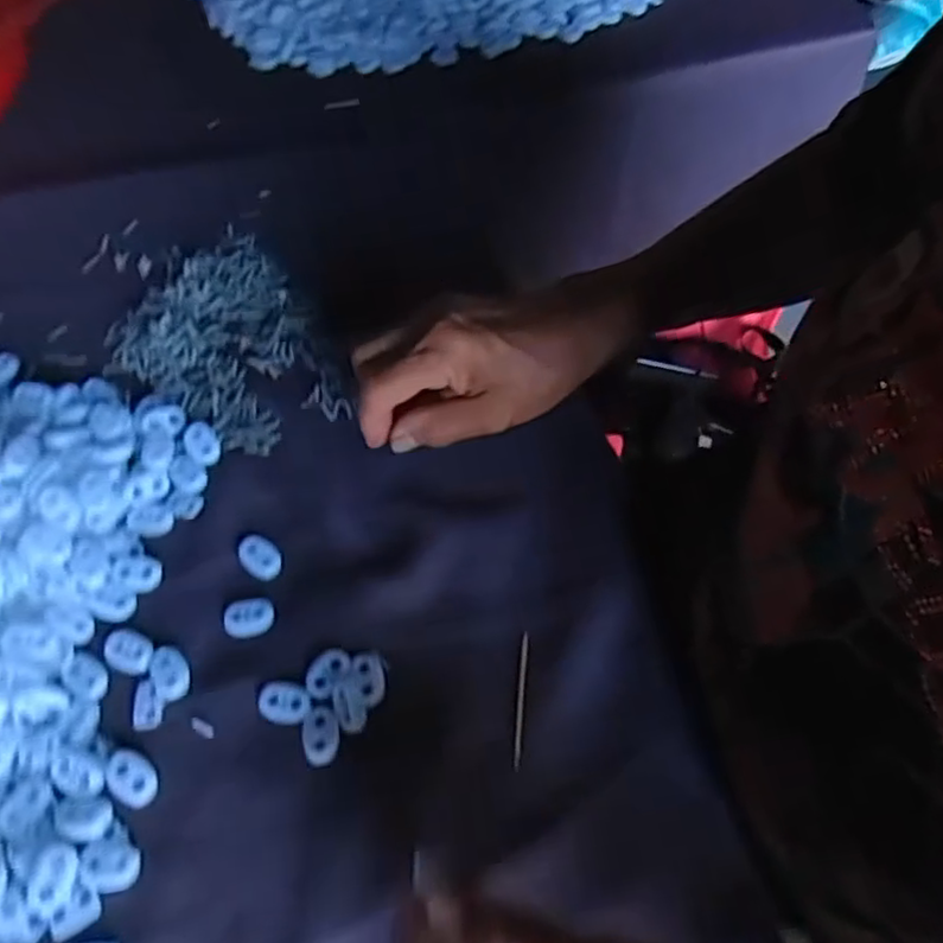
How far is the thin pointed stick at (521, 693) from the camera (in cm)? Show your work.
Edge pixels: (524, 632), (516, 768)
True size ≈ 6.1 cm
Size in the image = √((524 - 516)² + (768 - 632)²) = 136 px
Focal length ≈ 780 px
Distance = focal length × true size / size in the image = 780 × 6.1 / 136 = 35.0 cm
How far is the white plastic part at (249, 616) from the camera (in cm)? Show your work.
Edge pixels: (222, 617), (275, 617)
True size ≈ 2.4 cm
Size in the image = 275 - 222 = 53 px
Distance = focal length × true size / size in the image = 780 × 2.4 / 53 = 35.3 cm
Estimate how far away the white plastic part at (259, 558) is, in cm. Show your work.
Edge pixels: (259, 536), (259, 580)
True size ≈ 2.2 cm
Size in the image = 580 - 536 = 44 px
Distance = focal length × true size / size in the image = 780 × 2.2 / 44 = 39.0 cm
